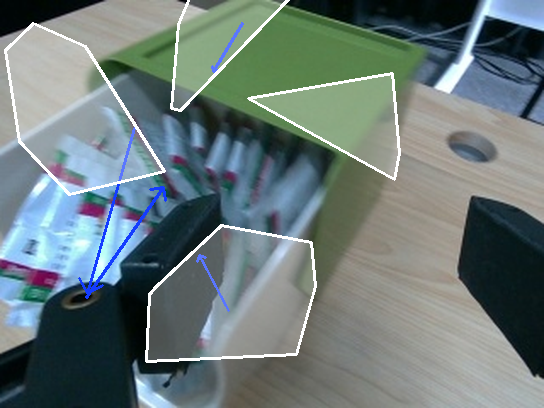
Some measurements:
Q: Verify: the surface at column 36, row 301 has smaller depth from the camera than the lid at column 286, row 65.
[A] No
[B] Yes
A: [B] Yes
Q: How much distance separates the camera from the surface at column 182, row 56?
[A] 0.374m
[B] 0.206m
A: [B] 0.206m
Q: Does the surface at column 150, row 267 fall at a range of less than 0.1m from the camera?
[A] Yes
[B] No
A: [A] Yes
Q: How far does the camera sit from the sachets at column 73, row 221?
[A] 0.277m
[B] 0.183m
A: [B] 0.183m
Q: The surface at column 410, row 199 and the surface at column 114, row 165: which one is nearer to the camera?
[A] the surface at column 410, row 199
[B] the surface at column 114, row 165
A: [B] the surface at column 114, row 165
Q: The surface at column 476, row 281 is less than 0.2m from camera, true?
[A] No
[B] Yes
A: [B] Yes
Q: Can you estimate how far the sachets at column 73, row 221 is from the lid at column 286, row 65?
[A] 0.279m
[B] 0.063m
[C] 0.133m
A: [C] 0.133m
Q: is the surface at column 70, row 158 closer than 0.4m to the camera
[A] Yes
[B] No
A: [A] Yes
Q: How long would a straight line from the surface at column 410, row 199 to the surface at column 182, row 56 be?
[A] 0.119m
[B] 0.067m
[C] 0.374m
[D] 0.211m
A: [D] 0.211m
